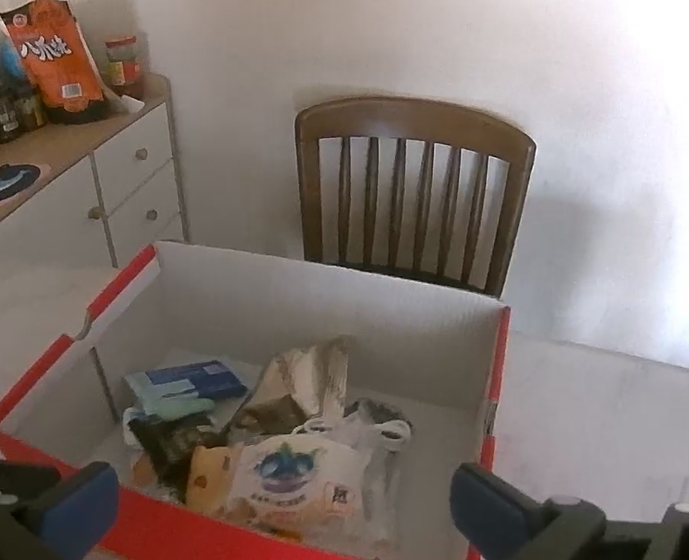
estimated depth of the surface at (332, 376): 401 mm.
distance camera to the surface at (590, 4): 874 mm.
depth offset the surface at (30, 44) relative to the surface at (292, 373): 483 mm.
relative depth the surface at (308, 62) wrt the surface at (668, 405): 601 mm.
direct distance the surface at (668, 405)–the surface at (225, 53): 985 mm.
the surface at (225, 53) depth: 1061 mm.
